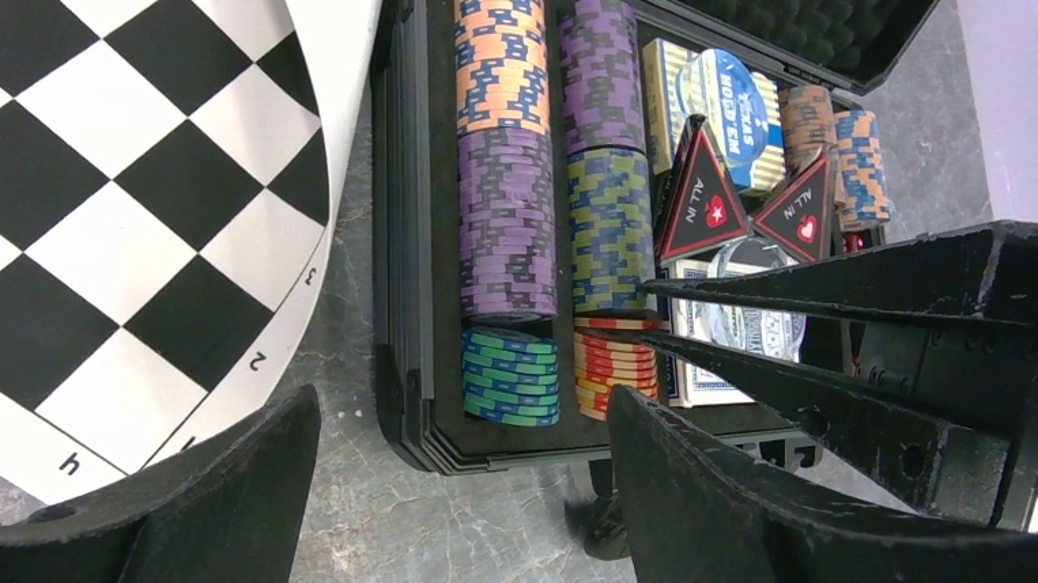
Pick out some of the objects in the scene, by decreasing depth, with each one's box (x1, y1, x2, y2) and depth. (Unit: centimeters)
- black triangular all-in marker: [752, 154, 833, 262], 30.2 cm
- black triangular all-in marker: [657, 116, 751, 265], 26.6 cm
- green poker chip: [463, 328, 556, 355], 20.5 cm

